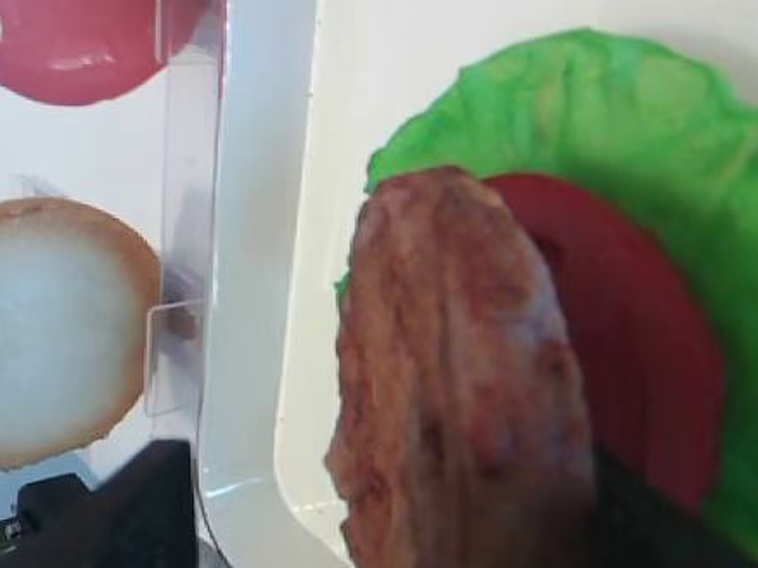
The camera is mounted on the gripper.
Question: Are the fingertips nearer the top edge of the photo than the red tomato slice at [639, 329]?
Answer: No.

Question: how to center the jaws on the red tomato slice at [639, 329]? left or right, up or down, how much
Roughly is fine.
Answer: Right: 4cm, up: 2cm.

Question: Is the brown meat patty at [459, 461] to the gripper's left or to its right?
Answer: Right.

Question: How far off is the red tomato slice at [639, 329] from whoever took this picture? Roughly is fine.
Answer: About 14cm.

